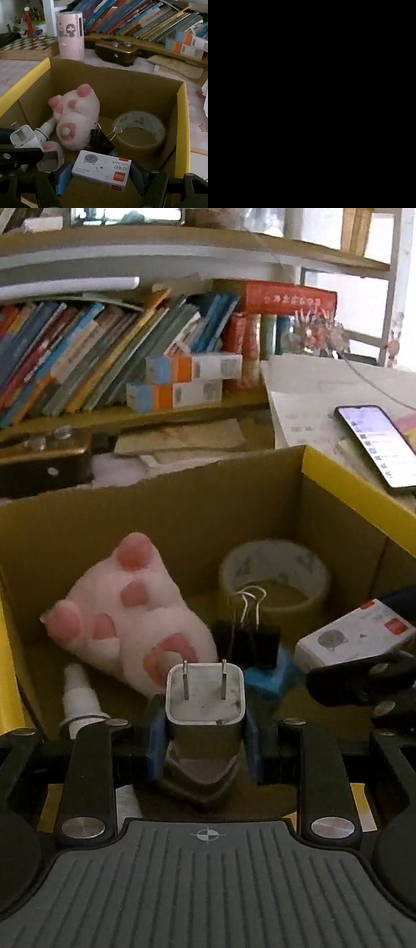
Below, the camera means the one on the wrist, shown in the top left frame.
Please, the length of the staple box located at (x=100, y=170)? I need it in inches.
1.9
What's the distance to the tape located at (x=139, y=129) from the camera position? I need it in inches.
11.4
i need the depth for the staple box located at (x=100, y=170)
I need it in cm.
13.7
